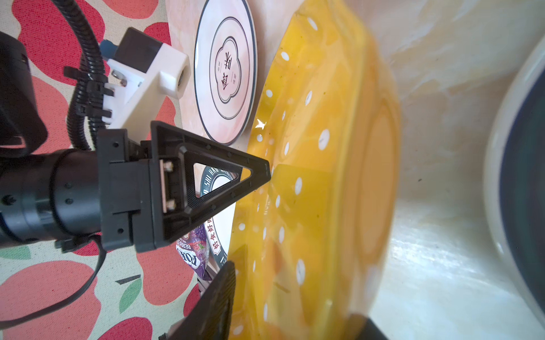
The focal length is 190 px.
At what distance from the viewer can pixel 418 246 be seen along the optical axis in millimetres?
117

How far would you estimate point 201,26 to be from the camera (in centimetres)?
28.0

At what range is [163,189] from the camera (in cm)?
10.7

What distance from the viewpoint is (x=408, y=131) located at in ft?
0.37

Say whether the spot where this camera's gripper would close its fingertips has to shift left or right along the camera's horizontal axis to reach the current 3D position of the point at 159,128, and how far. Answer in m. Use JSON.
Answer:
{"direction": "left", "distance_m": 0.066}

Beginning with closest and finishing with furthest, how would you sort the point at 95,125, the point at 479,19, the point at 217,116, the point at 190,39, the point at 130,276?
1. the point at 479,19
2. the point at 95,125
3. the point at 217,116
4. the point at 190,39
5. the point at 130,276

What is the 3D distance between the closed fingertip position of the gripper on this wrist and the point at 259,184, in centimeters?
6.1

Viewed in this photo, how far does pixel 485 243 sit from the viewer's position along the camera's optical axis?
0.10 metres

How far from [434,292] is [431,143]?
0.08m

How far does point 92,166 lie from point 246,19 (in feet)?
0.62

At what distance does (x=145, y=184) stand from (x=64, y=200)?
6.2 cm

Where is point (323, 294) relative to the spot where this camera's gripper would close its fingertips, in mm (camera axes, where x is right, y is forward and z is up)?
(17, -30, 9)

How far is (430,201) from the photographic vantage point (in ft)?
0.36

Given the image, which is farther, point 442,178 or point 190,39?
point 190,39

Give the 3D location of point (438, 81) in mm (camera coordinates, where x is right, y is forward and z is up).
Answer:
(86, 101, 40)

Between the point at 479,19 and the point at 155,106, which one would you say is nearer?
the point at 479,19

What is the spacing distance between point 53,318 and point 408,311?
59.8 centimetres

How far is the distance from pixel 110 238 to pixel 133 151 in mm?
49

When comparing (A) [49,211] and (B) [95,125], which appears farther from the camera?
(B) [95,125]

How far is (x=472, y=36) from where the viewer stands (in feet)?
0.29

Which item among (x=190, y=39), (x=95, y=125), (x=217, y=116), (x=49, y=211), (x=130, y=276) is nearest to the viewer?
(x=49, y=211)

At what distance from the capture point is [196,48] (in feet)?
0.99

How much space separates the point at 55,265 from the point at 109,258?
0.260 feet

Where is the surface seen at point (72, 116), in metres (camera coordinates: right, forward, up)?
(-0.164, 0.154, 0.035)

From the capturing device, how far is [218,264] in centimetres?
33.5

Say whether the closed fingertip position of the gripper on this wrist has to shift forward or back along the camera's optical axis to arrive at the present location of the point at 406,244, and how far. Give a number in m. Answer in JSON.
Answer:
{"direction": "forward", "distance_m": 0.027}

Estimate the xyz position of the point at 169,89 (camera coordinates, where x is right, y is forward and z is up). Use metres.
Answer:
(-0.091, 0.164, 0.059)
